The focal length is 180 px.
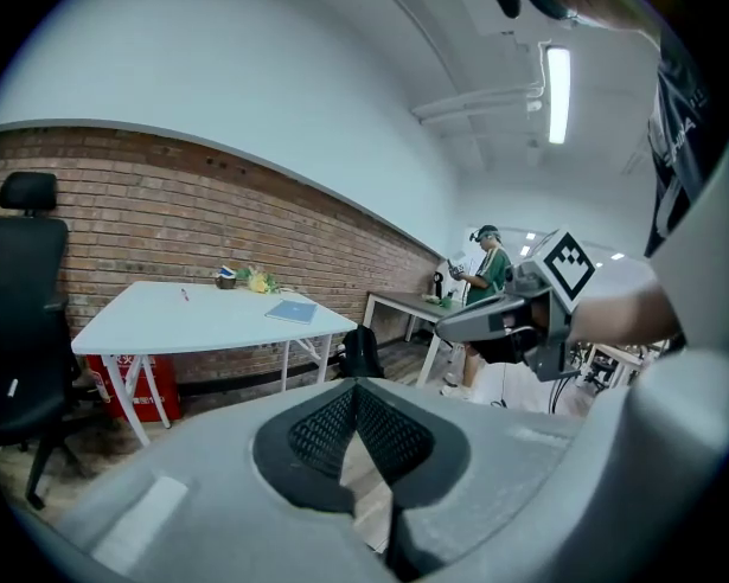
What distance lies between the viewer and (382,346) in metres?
2.27

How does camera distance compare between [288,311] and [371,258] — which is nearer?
[288,311]

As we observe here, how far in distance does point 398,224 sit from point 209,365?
1927 millimetres

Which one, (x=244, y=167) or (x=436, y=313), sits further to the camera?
(x=436, y=313)

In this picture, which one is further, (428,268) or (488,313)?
(428,268)

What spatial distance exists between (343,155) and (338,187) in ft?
0.80

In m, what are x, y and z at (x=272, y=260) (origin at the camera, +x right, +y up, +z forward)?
(-0.577, 0.198, 1.035)

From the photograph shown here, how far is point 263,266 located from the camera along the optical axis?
1.00m

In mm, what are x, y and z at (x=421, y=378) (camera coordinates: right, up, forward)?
(489, -745, 1415)

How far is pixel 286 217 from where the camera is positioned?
40.72 inches

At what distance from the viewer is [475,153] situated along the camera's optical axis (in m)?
2.15

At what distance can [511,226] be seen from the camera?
239.9 cm

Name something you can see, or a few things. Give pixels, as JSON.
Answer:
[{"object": "red box", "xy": [146, 388]}]

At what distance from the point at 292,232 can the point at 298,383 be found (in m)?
1.14

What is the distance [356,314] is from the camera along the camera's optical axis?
1741 mm

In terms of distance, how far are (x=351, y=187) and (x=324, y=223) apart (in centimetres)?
32.9

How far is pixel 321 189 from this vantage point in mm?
1085

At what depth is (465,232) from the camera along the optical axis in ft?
9.55
